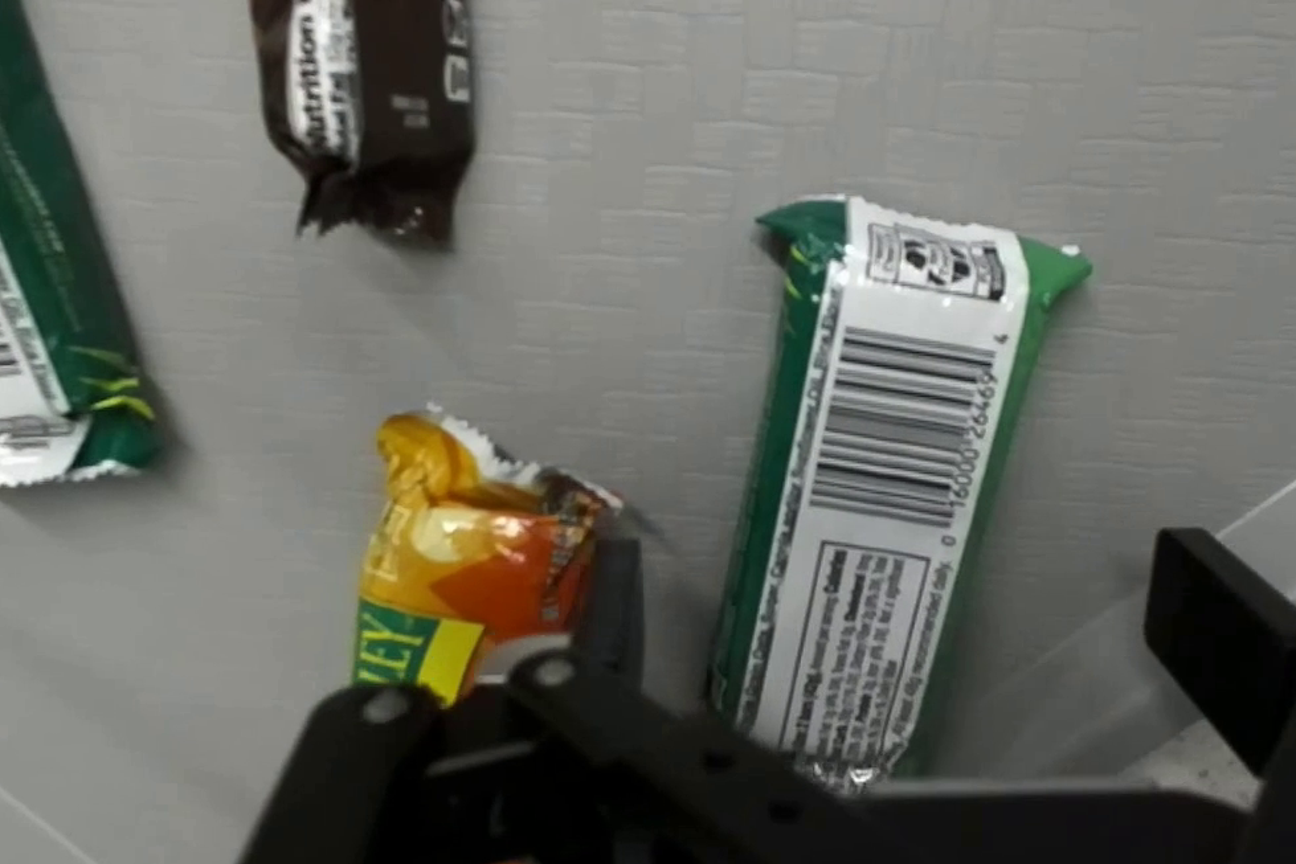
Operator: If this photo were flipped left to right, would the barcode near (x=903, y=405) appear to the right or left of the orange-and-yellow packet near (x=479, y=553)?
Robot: left
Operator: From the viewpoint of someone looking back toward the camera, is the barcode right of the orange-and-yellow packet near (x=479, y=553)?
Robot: no
